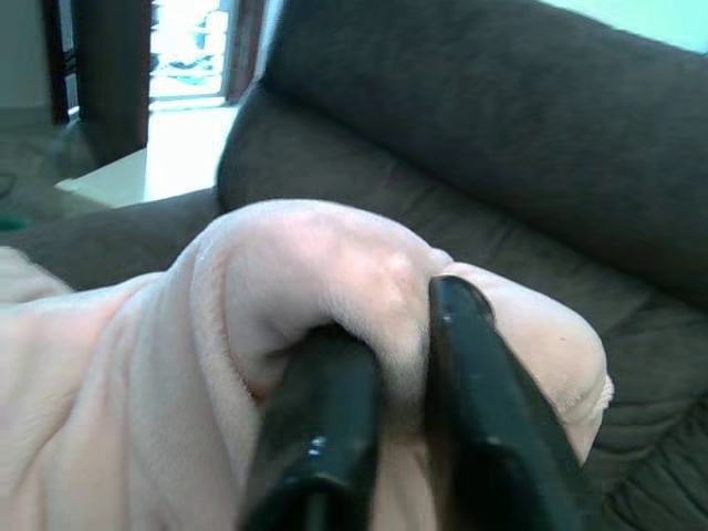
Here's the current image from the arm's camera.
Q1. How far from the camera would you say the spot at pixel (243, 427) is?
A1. 7.3 cm.

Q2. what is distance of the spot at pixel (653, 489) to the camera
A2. 46.7 cm.

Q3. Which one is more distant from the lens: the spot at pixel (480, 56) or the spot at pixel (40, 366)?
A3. The spot at pixel (480, 56).

